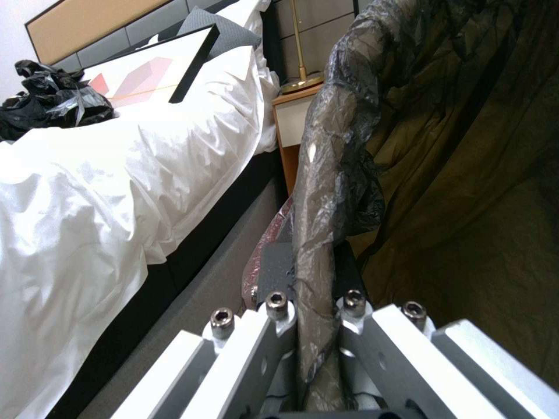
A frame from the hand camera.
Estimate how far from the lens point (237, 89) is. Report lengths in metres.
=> 0.919
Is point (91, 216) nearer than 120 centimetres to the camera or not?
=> yep
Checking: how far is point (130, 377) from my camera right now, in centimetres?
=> 66.5
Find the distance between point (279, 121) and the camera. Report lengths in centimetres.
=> 125.3
